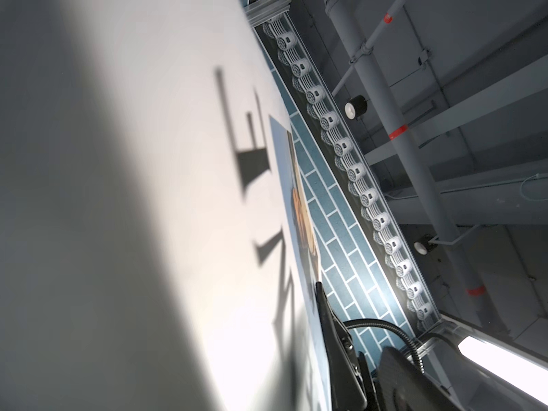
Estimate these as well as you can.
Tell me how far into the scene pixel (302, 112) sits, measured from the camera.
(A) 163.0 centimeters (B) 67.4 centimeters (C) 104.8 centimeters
B
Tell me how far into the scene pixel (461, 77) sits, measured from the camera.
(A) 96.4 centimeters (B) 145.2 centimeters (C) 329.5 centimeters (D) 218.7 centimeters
D
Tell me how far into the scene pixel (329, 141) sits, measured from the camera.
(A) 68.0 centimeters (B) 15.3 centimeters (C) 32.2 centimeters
A
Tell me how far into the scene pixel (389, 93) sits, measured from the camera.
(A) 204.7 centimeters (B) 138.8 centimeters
A
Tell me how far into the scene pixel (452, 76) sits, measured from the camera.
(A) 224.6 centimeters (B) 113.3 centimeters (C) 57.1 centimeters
A
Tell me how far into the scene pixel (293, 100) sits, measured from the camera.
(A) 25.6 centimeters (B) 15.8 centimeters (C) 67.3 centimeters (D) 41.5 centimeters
C
